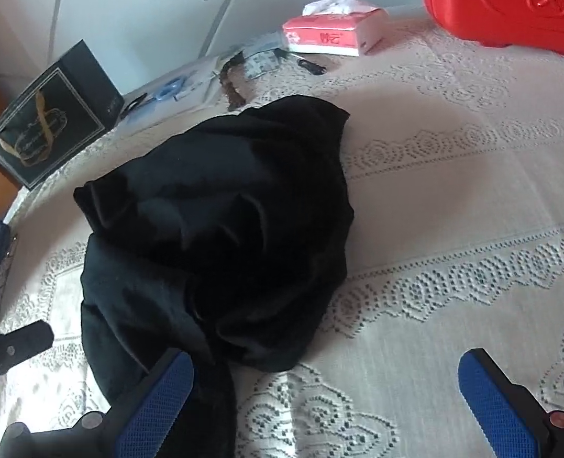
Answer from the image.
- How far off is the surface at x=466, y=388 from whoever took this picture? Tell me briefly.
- 8.8 cm or so.
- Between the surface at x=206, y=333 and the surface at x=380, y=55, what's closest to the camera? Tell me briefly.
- It's the surface at x=206, y=333.
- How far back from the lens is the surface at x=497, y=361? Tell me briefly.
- It's roughly 13.8 cm from the lens.
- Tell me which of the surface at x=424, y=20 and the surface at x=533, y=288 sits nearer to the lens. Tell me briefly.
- The surface at x=533, y=288, it seems.
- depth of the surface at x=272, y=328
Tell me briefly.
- Roughly 17.1 cm from the viewpoint.
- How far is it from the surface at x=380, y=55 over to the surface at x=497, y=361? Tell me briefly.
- Approximately 35.3 cm.
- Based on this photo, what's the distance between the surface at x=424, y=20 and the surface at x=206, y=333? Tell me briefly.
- ~49.2 cm
